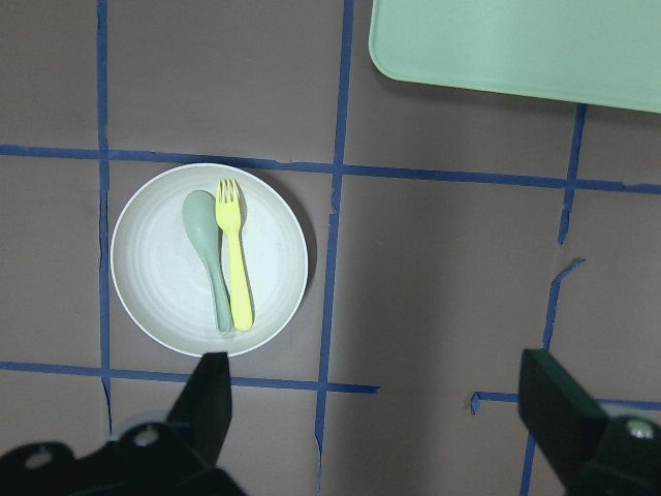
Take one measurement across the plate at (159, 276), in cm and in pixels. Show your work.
Actual size ≈ 19.8 cm
Edge pixels: (111, 259), (307, 259)
Size in pixels = 307 - 111 = 196 px
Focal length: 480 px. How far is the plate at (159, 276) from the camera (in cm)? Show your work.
Depth = focal length * actual size / size in pixels = 480 * 19.8 / 196 = 48.5 cm
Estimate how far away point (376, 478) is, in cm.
55.4
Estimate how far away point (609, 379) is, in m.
0.531
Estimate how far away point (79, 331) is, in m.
0.524
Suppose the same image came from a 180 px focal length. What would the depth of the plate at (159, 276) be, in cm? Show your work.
Depth = focal length * actual size / size in pixels = 180 * 19.8 / 196 = 18.2 cm
